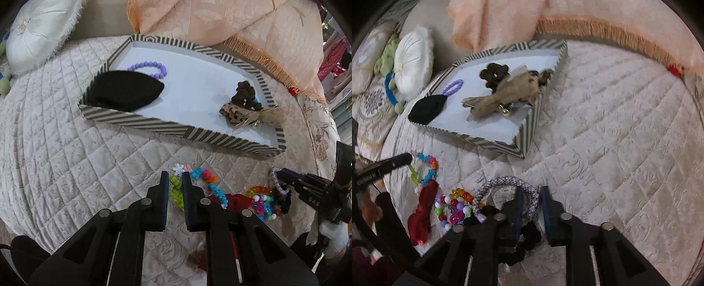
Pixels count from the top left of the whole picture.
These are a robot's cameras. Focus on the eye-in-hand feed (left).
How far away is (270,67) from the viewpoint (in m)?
0.331

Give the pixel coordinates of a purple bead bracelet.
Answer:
[151,67]

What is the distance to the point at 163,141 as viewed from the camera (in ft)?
0.586

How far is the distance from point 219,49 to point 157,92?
1.014ft

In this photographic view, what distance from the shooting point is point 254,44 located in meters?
0.268

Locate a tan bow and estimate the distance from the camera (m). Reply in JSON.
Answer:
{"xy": [253, 115], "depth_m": 0.192}

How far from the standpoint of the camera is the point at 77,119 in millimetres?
167

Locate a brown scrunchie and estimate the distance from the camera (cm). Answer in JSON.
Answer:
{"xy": [244, 94], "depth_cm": 19.9}

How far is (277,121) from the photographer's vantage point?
18.8 cm

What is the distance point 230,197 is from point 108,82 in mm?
208

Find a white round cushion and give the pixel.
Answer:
[37,33]

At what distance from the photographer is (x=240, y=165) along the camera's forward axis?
18.7 centimetres

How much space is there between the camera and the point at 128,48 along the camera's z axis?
23.3 cm

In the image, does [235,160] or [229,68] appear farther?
[229,68]

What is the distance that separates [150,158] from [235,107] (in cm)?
14.7

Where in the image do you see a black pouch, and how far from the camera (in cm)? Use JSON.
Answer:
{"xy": [125, 90], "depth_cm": 15.7}

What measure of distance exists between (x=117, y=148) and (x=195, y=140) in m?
0.105

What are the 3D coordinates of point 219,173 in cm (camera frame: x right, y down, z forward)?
(6.1, 4.0, 17.5)

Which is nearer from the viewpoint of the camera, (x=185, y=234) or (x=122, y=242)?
(x=122, y=242)

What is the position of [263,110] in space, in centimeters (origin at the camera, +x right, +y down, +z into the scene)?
(15.3, -5.7, 19.1)

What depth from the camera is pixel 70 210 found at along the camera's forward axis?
0.375 ft

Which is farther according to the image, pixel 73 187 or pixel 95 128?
pixel 95 128

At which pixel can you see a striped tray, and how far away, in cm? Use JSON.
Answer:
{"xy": [141, 122], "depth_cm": 15.8}
